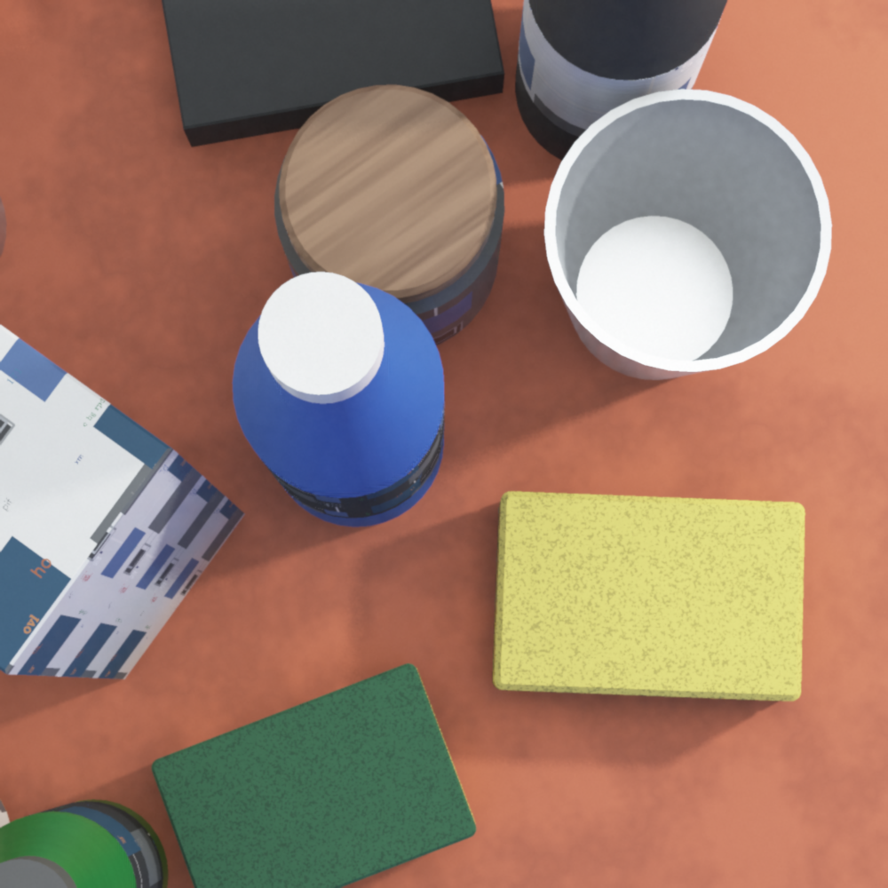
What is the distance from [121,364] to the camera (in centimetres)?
77.5

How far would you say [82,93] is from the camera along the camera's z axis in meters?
0.785

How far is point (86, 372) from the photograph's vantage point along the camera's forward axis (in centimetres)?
77.4

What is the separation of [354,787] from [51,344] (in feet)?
0.615

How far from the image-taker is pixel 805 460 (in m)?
0.771

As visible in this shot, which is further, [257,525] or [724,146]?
[257,525]

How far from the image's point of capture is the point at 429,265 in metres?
0.675

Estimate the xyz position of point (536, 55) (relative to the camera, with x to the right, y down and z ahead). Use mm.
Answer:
(29, -121, 695)

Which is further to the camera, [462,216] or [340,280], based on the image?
[462,216]

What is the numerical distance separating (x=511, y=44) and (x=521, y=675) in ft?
0.732

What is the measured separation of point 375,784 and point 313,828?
24mm

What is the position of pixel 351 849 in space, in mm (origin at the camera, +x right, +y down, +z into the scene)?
(-30, 131, 722)

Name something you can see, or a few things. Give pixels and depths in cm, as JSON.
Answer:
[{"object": "jar", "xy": [395, 202], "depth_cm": 67.7}, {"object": "sponge", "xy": [318, 790], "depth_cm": 72.4}]

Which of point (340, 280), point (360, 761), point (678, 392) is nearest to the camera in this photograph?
point (340, 280)

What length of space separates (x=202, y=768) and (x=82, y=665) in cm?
8.3

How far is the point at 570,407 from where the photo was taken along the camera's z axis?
773mm

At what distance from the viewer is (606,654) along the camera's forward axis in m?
0.731

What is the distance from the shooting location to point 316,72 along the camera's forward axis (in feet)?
2.490
